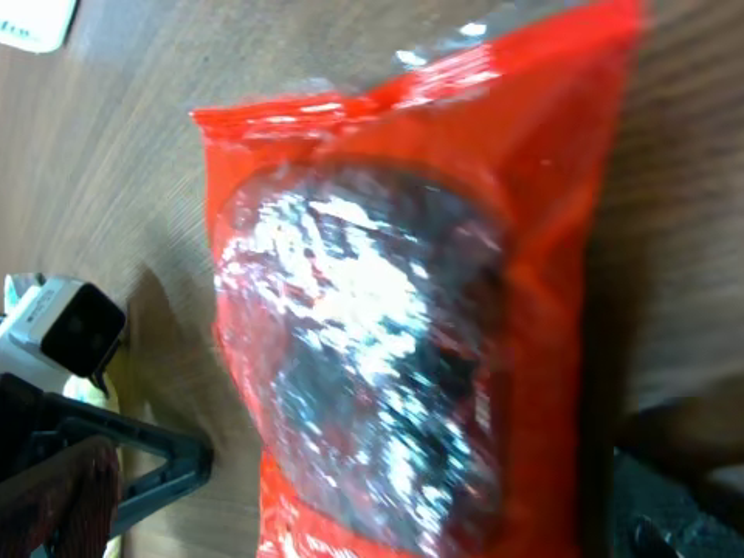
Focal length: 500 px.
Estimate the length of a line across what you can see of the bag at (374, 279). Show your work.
Actual size ≈ 7.7 cm
Edge pixels: (214, 279), (583, 279)
Size in pixels = 583 − 214 = 369 px
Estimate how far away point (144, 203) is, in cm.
25.3
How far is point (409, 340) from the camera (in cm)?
7.9
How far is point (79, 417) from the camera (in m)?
0.220
